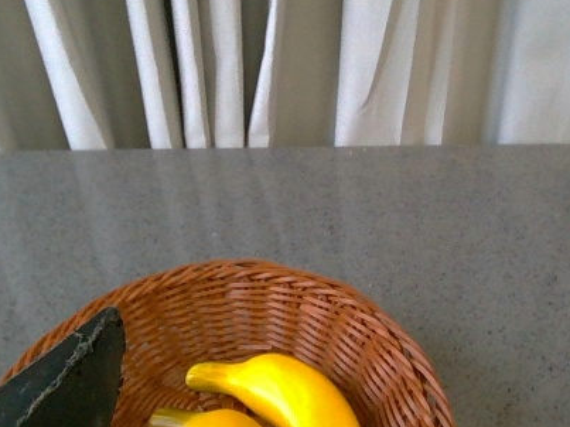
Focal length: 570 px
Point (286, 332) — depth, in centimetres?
37.0 cm from the camera.
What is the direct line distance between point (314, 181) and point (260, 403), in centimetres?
Somewhere around 30.7 cm.
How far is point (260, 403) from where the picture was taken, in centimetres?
Estimated at 31.8 cm.
